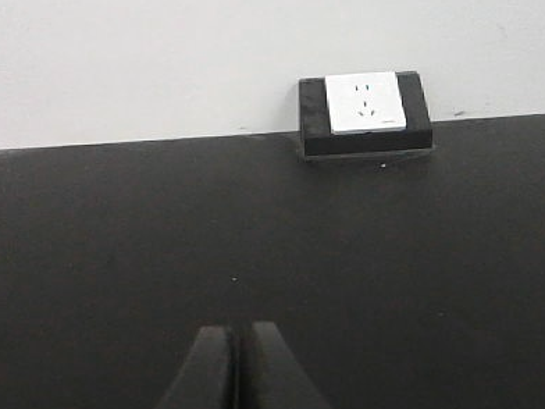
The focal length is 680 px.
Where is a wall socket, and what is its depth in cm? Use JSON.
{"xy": [364, 100], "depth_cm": 80.1}
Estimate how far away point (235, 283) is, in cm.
55.3
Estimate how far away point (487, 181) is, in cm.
69.6
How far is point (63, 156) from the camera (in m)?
0.83
